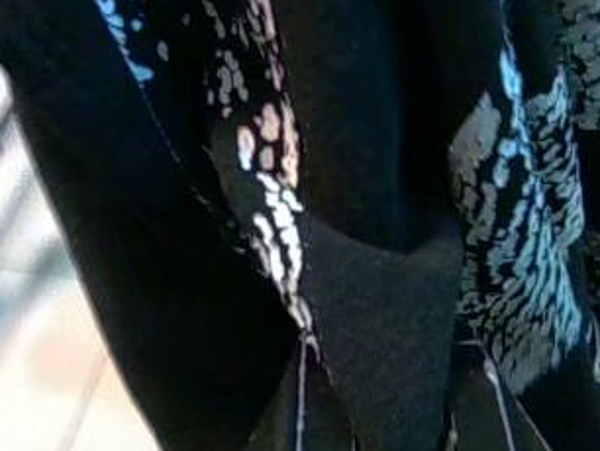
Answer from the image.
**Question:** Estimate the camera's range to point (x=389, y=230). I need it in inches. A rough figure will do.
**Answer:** 3 in

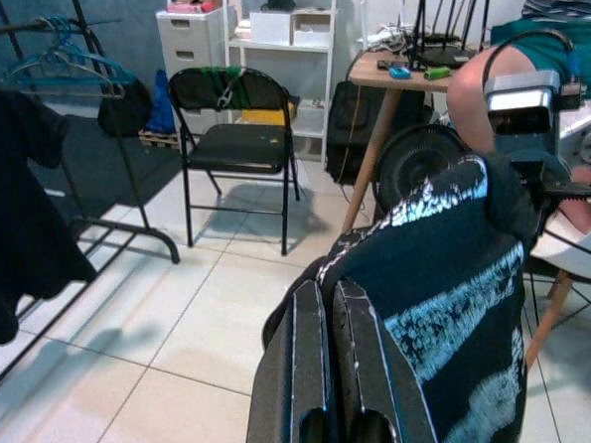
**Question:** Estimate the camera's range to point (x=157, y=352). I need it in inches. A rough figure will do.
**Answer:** 49 in

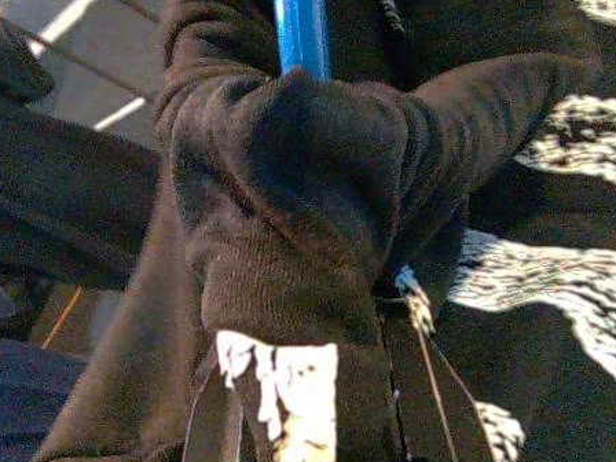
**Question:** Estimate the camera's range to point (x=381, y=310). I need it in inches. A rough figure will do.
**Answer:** 3 in

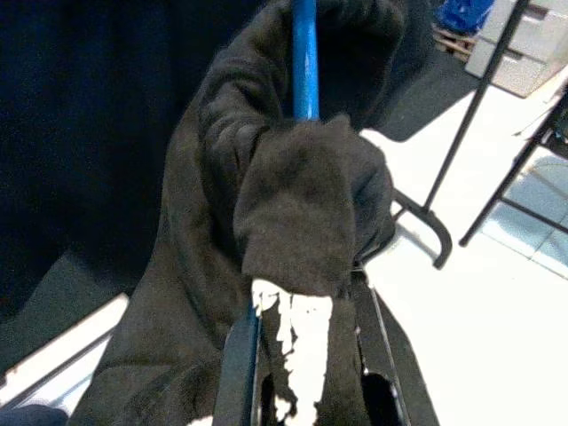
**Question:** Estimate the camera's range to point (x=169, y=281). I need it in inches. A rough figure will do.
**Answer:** 5 in

